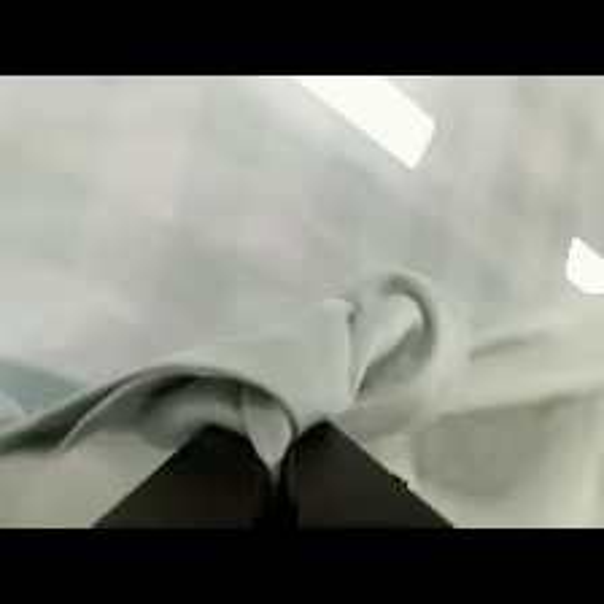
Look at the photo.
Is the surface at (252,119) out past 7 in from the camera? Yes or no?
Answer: Yes
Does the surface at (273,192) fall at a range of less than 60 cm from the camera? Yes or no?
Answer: Yes
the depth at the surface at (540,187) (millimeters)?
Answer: 492 mm
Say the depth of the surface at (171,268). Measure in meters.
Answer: 0.298 m
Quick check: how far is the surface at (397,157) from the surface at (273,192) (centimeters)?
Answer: 10.0 cm
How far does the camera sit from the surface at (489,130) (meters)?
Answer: 0.450 m
